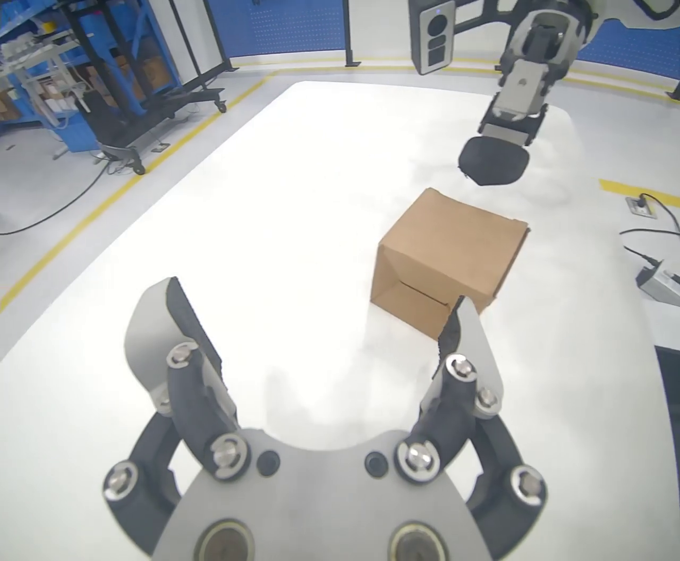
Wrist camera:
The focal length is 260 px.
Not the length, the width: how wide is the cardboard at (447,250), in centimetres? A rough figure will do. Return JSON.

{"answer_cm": 8}

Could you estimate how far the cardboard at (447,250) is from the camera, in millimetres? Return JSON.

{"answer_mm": 175}

